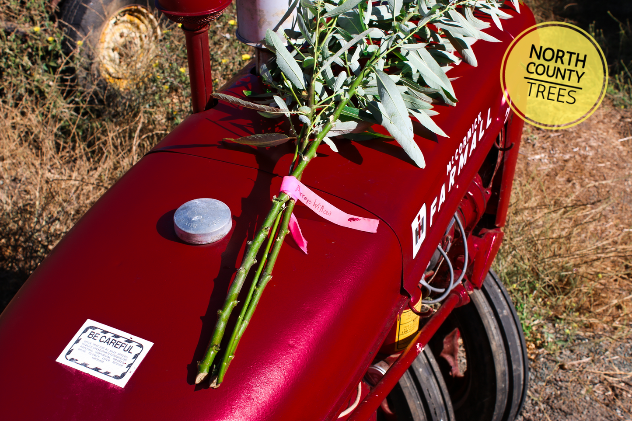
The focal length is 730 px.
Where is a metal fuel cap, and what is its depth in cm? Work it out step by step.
Pixel: (202, 220)
Opposite edges: (173, 225), (231, 217)
Size in pixels = sqrt((231 - 173)^2 + (225 - 217)^2) = 59 px
True size ≈ 8.5 cm
Distance from the camera = focal length * true size / size in pixels = 730 * 8.5 / 59 = 105.2 cm
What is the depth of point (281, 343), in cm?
99.1
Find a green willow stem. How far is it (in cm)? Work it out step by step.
Pixel: (258, 242)
Opposite edges: (198, 382), (375, 53)
Size in pixels = sqrt((375 - 198)^2 + (382 - 53)^2) = 374 px
True size ≈ 51.6 cm
Distance from the camera = focal length * true size / size in pixels = 730 * 51.6 / 374 = 100.7 cm
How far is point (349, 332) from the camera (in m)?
1.063
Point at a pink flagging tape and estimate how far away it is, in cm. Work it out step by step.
Pixel: (325, 207)
Opposite edges: (281, 183), (376, 231)
Size in pixels = sqrt((376 - 281)^2 + (231 - 183)^2) = 106 px
True size ≈ 16.0 cm
Distance from the camera = focal length * true size / size in pixels = 730 * 16.0 / 106 = 110.2 cm
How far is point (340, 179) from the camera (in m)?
1.174
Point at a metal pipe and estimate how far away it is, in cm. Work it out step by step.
Pixel: (199, 67)
Opposite edges: (197, 29), (201, 110)
Size in pixels = sqrt((201 - 197)^2 + (110 - 29)^2) = 81 px
True size ≈ 14.6 cm
Distance from the camera = focal length * true size / size in pixels = 730 * 14.6 / 81 = 131.6 cm
